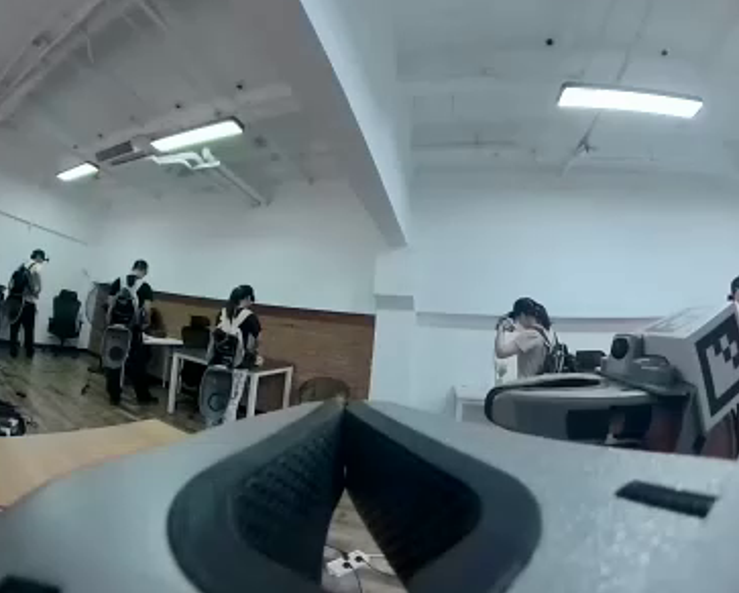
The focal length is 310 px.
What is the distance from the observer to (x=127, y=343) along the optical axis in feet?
9.478

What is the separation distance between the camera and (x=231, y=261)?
394.5 centimetres

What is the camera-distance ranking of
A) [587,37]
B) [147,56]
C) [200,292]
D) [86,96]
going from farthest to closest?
[200,292] > [86,96] > [147,56] > [587,37]

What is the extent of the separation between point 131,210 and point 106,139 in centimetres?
164.0

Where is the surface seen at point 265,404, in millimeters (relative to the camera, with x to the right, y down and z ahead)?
(-1245, 1354, 3597)

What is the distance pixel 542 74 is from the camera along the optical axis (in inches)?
80.35

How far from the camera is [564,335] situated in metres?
3.061

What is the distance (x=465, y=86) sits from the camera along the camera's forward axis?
2.176 meters

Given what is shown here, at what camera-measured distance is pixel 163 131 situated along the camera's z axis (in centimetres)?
283.4

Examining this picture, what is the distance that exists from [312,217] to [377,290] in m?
1.337

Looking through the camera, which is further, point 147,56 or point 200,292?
point 200,292

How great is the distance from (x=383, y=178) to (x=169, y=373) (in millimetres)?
4253

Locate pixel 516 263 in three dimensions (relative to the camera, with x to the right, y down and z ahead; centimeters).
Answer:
(157.1, -31.9, 315.6)

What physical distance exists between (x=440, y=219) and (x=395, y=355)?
1571mm

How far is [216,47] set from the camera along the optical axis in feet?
6.447

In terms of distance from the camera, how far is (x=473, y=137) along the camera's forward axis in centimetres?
294.7

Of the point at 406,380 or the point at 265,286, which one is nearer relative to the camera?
the point at 406,380

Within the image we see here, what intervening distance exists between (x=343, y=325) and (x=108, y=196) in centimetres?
538.0

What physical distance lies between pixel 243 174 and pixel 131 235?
8.674ft

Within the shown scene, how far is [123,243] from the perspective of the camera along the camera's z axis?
14.642ft

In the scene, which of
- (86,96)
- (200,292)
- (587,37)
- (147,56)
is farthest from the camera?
(200,292)

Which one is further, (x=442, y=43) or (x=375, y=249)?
(x=375, y=249)

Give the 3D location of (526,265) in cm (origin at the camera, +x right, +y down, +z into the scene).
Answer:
(167.9, -29.4, 313.6)
